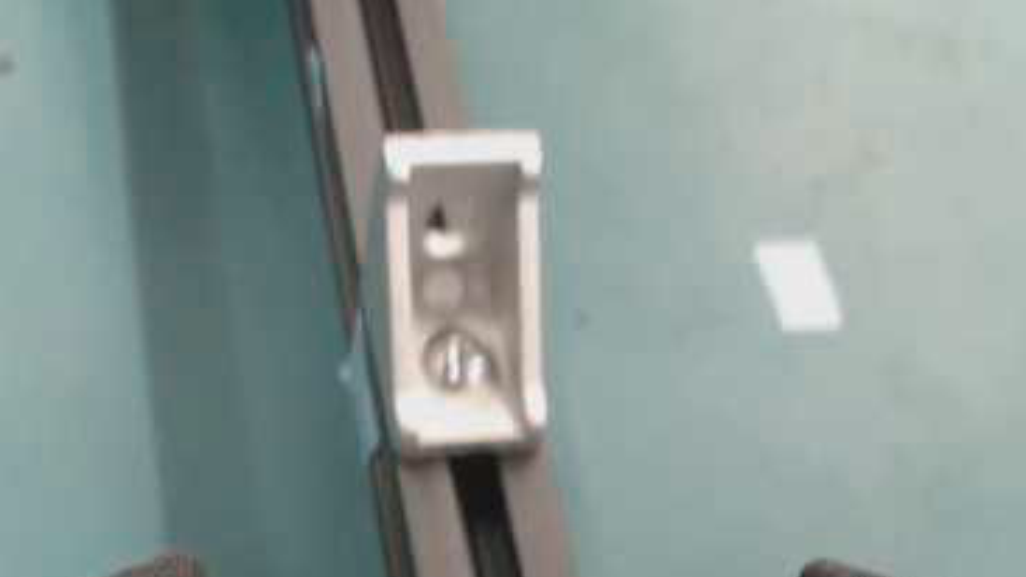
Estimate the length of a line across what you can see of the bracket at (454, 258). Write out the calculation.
True size: about 3.8 cm
Edges: (452, 129), (459, 454)
Apparent size = sqrt((459 - 452)^2 + (454 - 129)^2) = 325 px
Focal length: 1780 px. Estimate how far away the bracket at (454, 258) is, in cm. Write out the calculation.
Distance = focal length * true size / apparent size = 1780 * 3.8 / 325 = 20.8 cm
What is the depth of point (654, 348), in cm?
27.8
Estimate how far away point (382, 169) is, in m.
0.208
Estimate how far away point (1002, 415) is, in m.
0.279
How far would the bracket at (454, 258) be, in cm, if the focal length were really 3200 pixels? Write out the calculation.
Distance = focal length * true size / apparent size = 3200 * 3.8 / 325 = 37.4 cm
